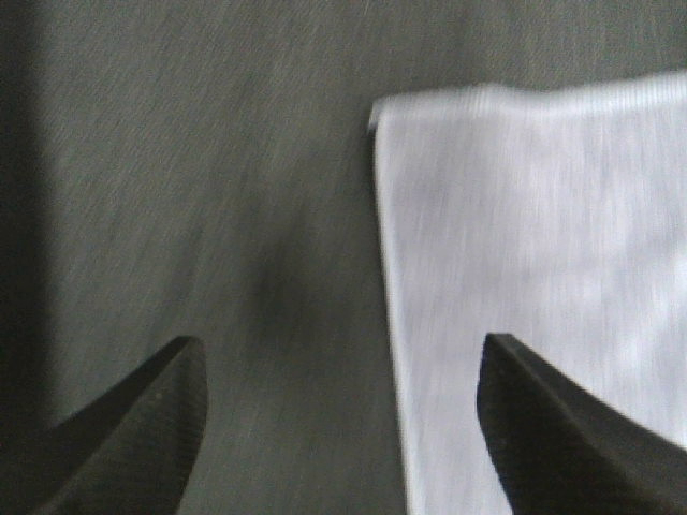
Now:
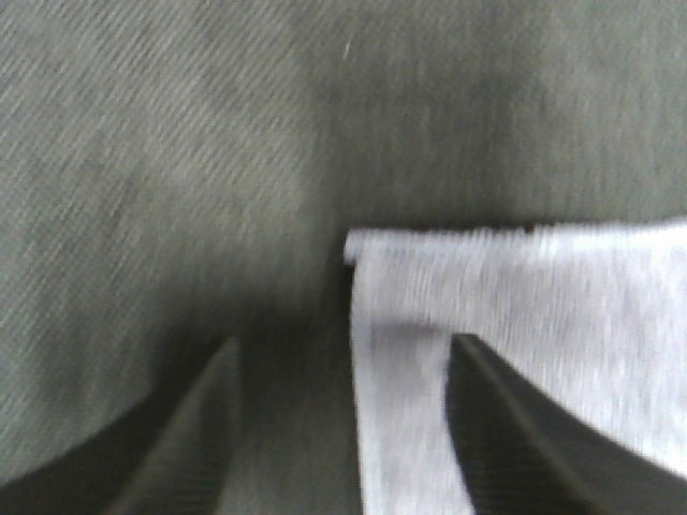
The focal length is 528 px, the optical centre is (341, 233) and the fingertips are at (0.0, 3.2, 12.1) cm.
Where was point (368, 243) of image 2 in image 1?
[386, 109]
